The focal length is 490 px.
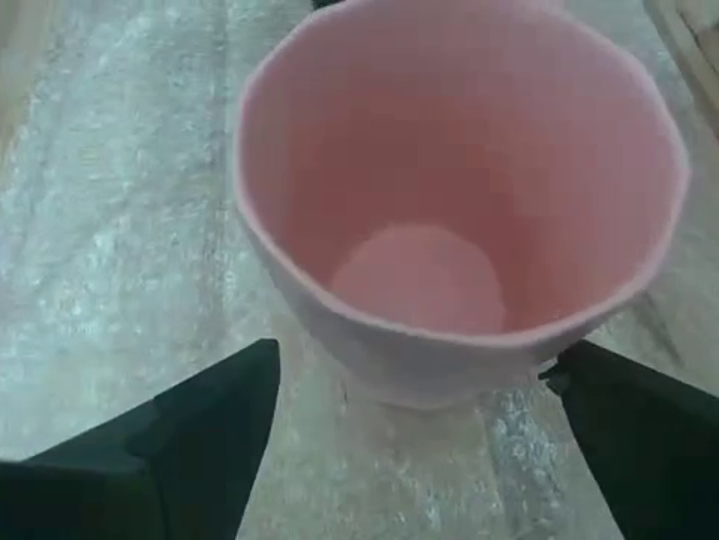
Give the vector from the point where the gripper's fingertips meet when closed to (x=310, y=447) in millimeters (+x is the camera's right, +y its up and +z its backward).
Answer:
(-29, -39, -50)

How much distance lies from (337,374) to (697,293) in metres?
0.141

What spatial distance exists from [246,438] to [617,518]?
0.219ft

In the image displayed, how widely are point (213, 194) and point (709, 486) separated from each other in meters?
0.190

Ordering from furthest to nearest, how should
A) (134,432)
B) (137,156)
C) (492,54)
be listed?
(137,156), (492,54), (134,432)

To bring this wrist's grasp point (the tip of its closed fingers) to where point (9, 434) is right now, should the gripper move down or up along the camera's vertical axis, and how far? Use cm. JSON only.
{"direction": "down", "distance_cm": 3.6}

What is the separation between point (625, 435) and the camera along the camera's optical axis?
0.081m

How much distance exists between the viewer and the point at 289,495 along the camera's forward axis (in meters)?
0.153

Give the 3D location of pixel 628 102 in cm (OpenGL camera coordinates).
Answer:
(6.1, 3.8, -10.8)

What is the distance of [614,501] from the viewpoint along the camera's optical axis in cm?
8.4

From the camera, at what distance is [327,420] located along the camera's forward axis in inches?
6.41

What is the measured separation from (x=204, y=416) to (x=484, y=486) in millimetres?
114

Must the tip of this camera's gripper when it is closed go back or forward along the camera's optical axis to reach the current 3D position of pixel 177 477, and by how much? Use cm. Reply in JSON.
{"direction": "back", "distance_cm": 4.6}

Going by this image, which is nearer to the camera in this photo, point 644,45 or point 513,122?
point 513,122

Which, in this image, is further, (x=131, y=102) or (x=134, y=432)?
(x=131, y=102)

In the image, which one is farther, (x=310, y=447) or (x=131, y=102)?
(x=131, y=102)

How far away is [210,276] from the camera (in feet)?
0.620

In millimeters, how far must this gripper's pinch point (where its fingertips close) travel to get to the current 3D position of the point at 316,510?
74

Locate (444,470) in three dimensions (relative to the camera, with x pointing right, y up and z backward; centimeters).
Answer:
(2.7, -6.4, -15.5)

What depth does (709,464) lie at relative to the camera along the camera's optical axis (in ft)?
0.208

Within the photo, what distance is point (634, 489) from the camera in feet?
0.259

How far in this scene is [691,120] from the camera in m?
0.224

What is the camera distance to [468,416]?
163mm

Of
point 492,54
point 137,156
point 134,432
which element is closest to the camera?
point 134,432

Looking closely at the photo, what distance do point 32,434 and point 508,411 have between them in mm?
160

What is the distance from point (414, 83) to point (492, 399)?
0.347ft

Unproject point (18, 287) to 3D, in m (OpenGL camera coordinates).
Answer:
(-0.131, -0.007, -0.188)
